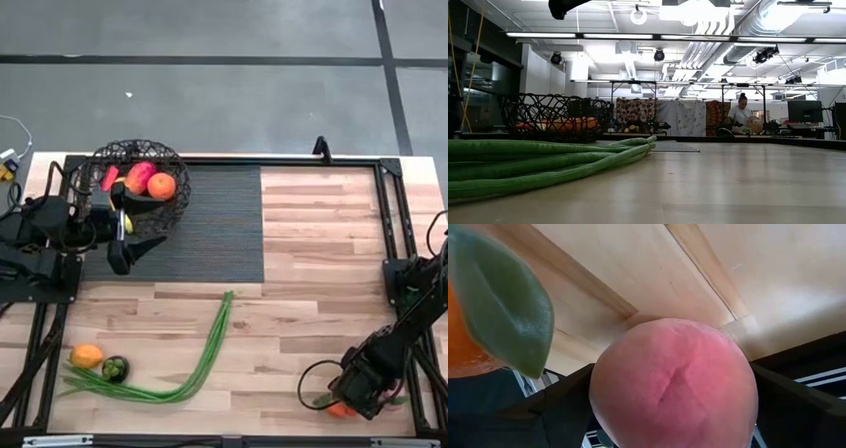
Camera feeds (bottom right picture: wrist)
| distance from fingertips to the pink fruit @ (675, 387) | 0.037 meters |
